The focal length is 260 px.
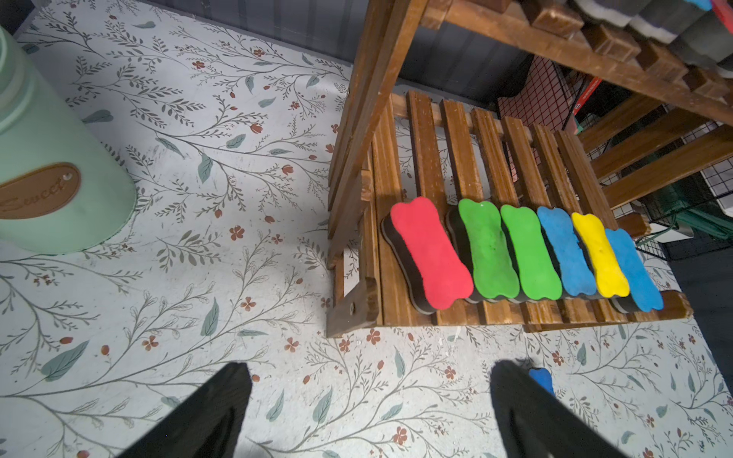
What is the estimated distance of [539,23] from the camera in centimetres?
11.3

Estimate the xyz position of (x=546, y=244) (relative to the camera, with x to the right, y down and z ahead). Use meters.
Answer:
(0.142, 0.012, 0.203)

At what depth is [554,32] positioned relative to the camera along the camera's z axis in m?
0.117

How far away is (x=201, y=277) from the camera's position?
0.273m

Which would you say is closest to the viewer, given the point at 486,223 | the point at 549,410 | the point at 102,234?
the point at 549,410

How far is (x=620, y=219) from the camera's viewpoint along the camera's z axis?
26.8 centimetres

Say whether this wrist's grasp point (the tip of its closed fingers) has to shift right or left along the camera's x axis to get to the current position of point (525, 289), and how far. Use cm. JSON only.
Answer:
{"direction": "right", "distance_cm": 10.4}

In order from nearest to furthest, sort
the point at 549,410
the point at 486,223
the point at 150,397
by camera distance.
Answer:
the point at 549,410 < the point at 486,223 < the point at 150,397

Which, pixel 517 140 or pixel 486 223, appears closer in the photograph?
pixel 486 223

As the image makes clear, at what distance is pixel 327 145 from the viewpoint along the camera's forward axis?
1.270 feet

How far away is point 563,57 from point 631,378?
0.500 meters

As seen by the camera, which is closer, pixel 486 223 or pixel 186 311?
pixel 486 223

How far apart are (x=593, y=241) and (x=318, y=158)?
322 millimetres

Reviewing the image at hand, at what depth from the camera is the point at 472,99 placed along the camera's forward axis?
1.854 feet

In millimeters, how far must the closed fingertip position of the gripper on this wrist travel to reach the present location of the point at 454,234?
117

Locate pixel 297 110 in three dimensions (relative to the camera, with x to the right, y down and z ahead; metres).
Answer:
(-0.106, -0.171, 0.396)

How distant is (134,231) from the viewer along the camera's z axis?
0.271 metres

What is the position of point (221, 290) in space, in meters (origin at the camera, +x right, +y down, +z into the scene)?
(-0.154, 0.062, 0.273)

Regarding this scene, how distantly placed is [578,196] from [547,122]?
21.4 centimetres

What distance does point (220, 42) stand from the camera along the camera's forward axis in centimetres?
40.1

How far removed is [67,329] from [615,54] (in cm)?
43.2

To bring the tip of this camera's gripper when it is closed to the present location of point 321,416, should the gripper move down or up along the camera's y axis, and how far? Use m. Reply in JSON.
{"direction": "down", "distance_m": 0.125}

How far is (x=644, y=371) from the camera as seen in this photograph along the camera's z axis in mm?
403

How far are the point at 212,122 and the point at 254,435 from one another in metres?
0.347

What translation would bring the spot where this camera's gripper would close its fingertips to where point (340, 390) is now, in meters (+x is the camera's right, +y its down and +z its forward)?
(-0.027, 0.108, 0.174)

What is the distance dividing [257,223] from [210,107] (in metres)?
0.175

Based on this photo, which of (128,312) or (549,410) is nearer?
(549,410)
